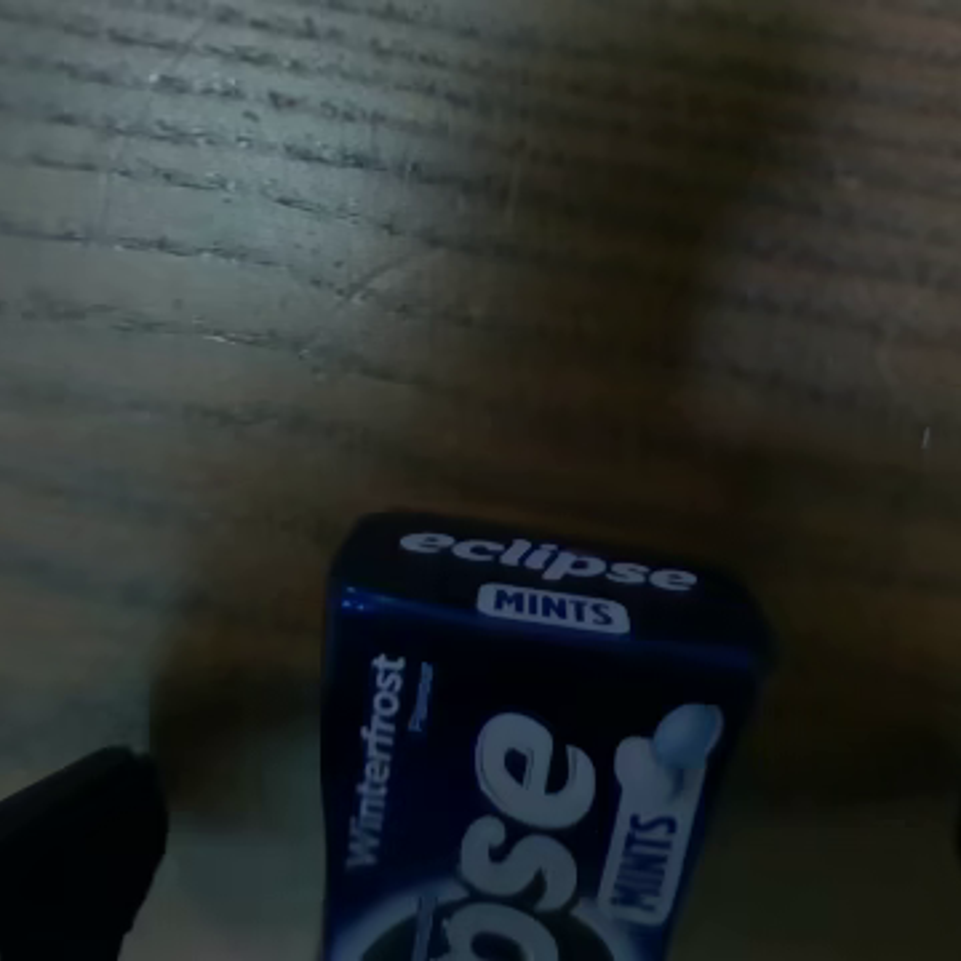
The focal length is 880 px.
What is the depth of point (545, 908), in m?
0.081
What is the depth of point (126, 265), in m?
0.085
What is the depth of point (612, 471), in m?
0.093
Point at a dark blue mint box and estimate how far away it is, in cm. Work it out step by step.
Position in the image: (521, 775)
Edges: (324, 736), (735, 736)
Apparent size = 735 - 324 = 411 px
Physical size ≈ 3.6 cm
Distance from the camera = focal length × physical size / apparent size = 880 × 3.6 / 411 = 7.7 cm
